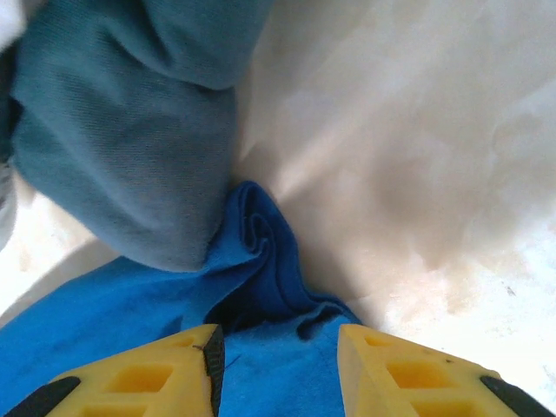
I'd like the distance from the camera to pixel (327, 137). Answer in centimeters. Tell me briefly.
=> Its depth is about 11.4 centimeters.
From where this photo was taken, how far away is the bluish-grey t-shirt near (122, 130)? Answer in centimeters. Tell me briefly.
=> Depth: 9.0 centimeters.
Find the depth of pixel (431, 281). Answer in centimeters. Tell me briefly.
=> 11.1 centimeters or so.
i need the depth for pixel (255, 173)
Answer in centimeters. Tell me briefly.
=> That's 12.9 centimeters.
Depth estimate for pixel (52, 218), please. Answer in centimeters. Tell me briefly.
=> Roughly 19.1 centimeters.
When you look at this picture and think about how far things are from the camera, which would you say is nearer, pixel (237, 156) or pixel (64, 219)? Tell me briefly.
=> It looks like pixel (237, 156) is nearer.
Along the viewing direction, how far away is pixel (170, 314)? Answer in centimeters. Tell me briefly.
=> It's roughly 15.8 centimeters from the lens.
